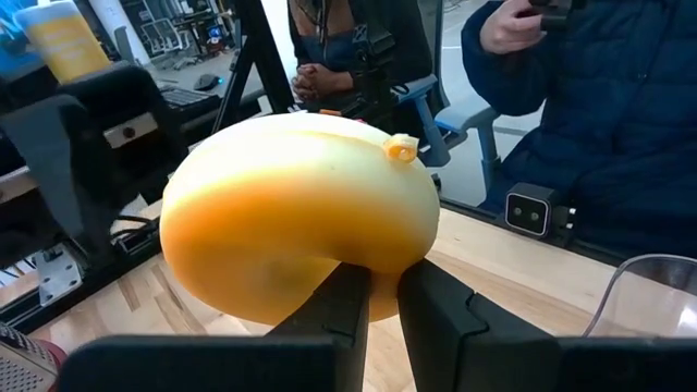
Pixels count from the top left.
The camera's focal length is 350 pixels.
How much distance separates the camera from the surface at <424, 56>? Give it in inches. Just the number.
45.9

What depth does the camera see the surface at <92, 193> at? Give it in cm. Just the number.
13.7

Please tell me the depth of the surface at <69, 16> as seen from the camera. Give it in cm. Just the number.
70.0

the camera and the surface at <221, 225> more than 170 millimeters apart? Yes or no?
no

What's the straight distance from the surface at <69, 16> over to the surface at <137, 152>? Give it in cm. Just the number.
76.2

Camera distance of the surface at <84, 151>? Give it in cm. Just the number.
15.0

